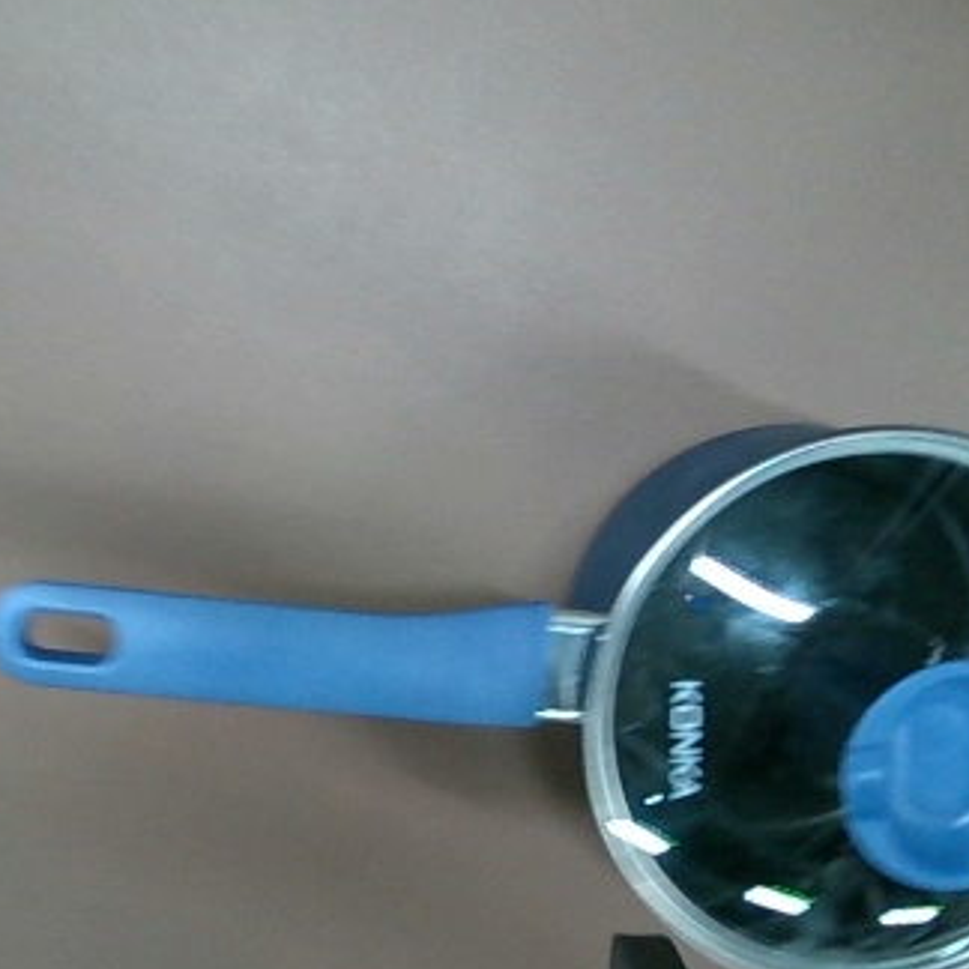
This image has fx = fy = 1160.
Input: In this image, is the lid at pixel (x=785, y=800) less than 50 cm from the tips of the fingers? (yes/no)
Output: yes
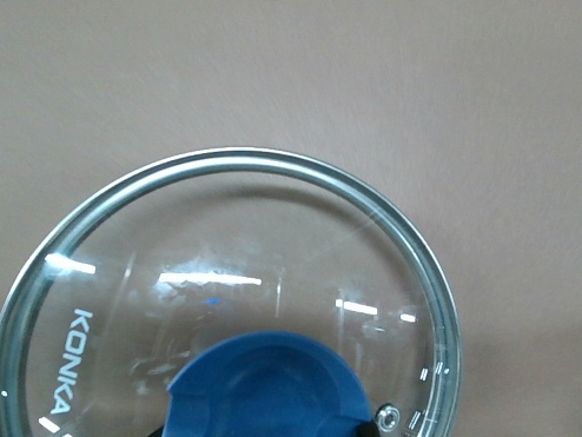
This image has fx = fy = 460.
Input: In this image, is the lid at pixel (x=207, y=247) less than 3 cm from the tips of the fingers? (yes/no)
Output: no
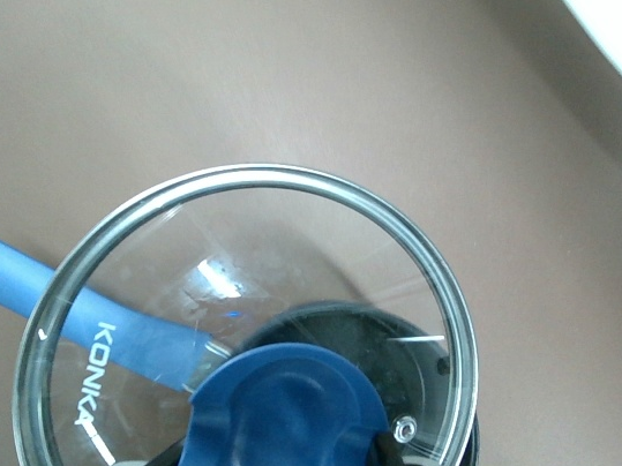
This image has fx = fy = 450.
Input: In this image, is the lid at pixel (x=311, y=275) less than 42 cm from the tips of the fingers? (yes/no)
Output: yes
